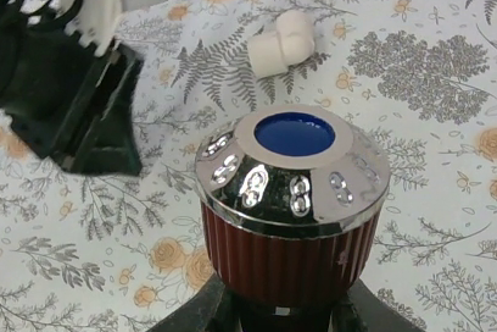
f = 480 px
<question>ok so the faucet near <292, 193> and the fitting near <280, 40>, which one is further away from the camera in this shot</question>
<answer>fitting</answer>
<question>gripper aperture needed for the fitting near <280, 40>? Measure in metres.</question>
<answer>0.039</answer>
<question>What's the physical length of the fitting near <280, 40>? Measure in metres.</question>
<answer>0.070</answer>
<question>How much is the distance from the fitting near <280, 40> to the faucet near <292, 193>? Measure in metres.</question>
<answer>0.384</answer>
